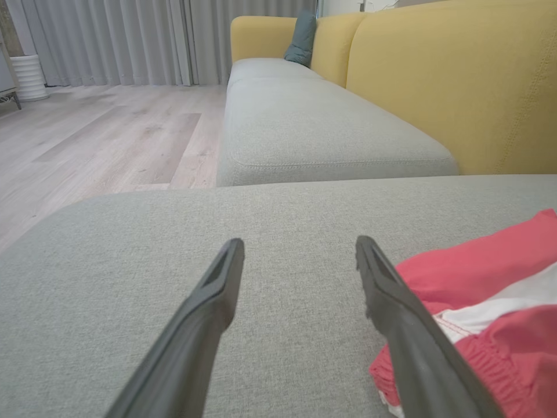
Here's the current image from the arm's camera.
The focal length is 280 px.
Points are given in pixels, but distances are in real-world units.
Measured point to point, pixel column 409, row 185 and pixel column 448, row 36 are 58.9cm apart.
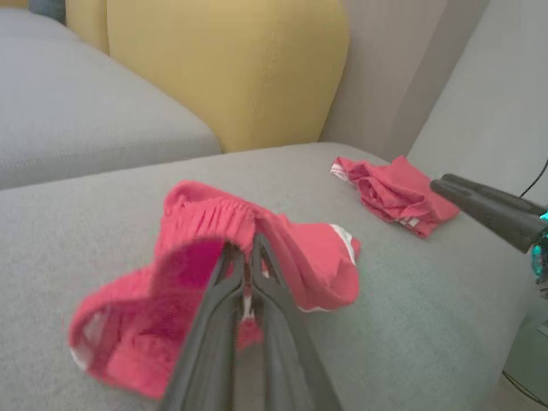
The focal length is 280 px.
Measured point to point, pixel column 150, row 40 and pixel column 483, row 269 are 112.9cm apart.
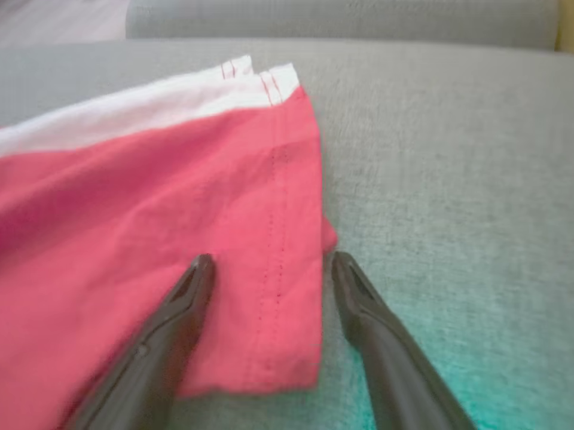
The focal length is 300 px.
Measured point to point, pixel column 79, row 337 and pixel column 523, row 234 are 15.4cm apart.
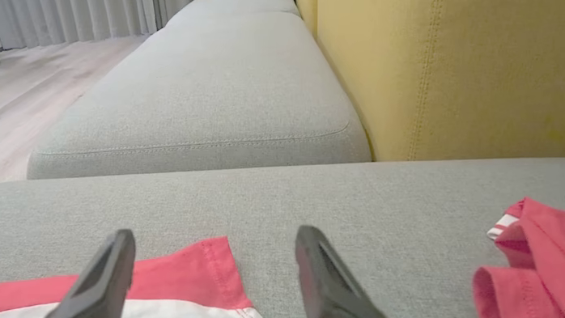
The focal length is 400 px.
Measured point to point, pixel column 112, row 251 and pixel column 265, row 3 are 182.0cm apart.
